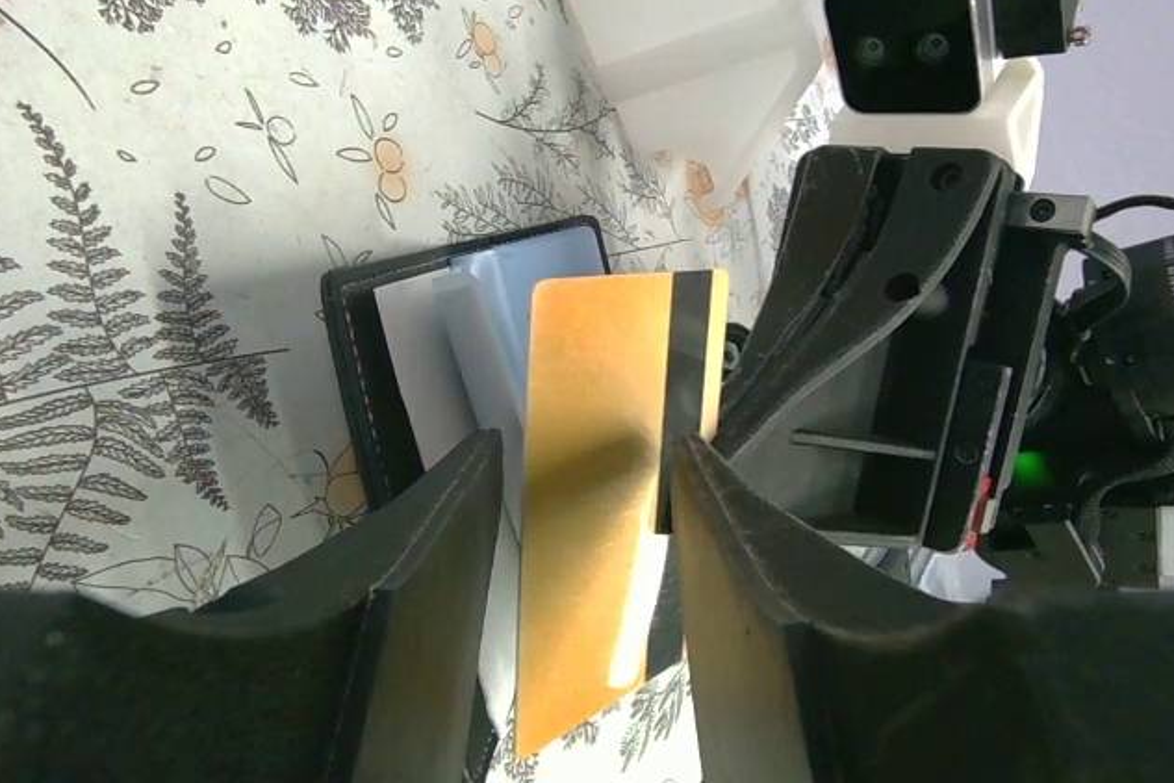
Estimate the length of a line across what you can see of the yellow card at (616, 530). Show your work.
True span ≈ 8.2 cm
Edge pixels: (606, 708), (631, 273)
Apparent span = √((631 - 606)² + (708 - 273)²) = 436 px
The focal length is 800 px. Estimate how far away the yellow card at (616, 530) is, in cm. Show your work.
Depth = focal length · true span / apparent span = 800 · 8.2 / 436 = 15.0 cm
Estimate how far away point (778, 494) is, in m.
0.176
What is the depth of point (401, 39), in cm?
20.8
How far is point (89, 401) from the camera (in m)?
0.135
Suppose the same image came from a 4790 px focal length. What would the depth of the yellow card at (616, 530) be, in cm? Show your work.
Depth = focal length · true span / apparent span = 4790 · 8.2 / 436 = 90.1 cm
